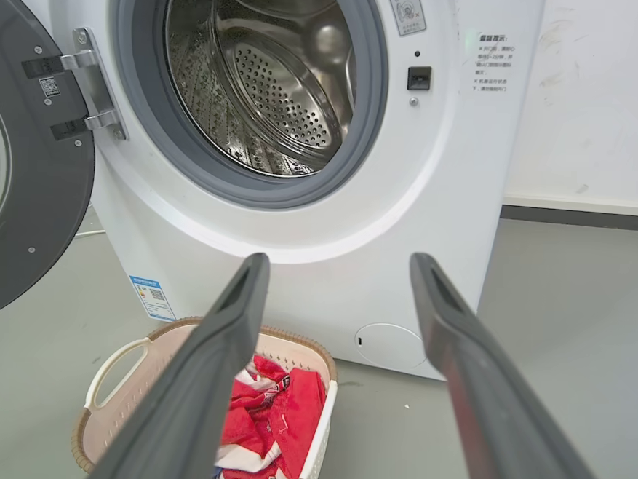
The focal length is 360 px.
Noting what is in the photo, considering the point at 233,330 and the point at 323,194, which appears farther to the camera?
the point at 323,194

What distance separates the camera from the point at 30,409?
63.4cm

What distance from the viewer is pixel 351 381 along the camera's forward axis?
62.0 cm

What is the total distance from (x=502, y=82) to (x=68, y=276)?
1.080 meters

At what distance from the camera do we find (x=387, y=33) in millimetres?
340

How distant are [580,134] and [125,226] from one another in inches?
38.80

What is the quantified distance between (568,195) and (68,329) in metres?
1.237

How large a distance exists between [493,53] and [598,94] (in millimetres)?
676

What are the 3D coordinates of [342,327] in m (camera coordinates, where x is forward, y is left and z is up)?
(0.571, -0.037, -0.140)

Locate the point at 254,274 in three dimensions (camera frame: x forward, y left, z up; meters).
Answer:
(0.100, 0.018, -0.010)

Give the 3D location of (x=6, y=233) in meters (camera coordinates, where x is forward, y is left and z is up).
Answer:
(0.448, 0.386, 0.008)

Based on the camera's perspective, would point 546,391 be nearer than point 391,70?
No

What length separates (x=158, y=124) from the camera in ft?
1.609

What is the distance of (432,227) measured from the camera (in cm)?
41.6

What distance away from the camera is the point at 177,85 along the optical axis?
0.529 m

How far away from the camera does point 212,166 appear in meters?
0.527

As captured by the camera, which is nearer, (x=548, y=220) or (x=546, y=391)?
(x=546, y=391)

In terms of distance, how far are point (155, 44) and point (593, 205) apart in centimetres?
101.9

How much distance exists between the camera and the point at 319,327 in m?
0.588

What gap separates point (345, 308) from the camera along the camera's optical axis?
1.778 ft

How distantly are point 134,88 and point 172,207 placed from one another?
172 mm

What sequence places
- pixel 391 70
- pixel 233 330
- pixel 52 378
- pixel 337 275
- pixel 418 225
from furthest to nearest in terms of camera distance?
pixel 52 378 → pixel 337 275 → pixel 418 225 → pixel 391 70 → pixel 233 330

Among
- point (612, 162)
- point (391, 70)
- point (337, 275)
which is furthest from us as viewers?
point (612, 162)
